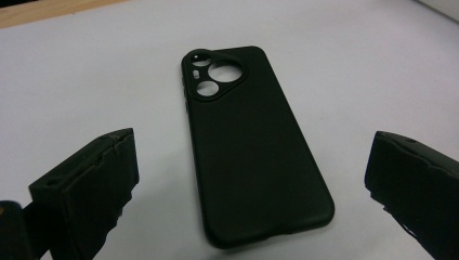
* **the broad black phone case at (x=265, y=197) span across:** 7.6 centimetres
